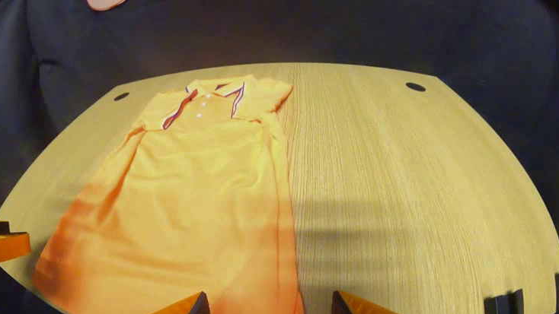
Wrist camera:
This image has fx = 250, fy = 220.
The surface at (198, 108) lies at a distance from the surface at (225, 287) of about 0.37 m.
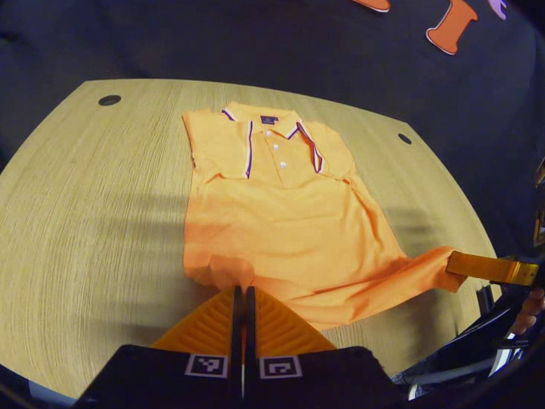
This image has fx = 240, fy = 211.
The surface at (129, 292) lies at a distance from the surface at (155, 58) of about 0.62 m.
